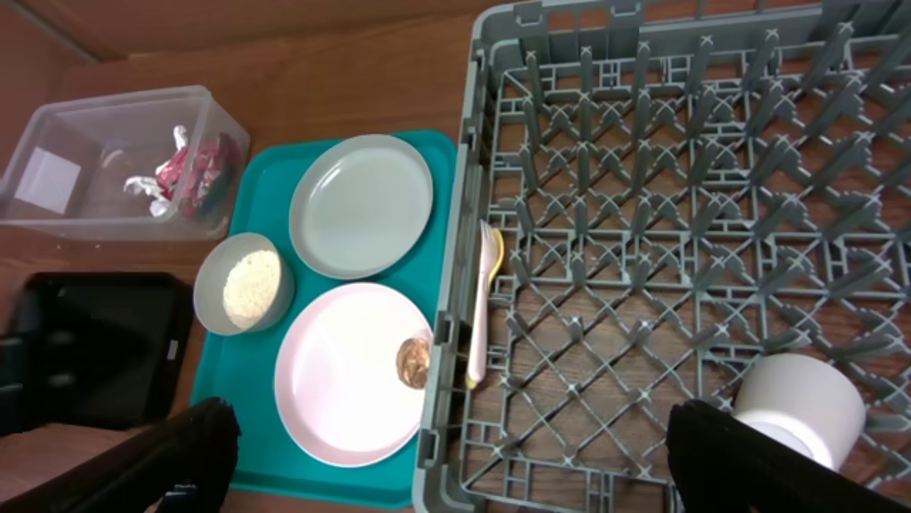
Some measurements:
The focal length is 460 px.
how far is the white cup away from the gripper tips
(in cm) No need to be exact.
30
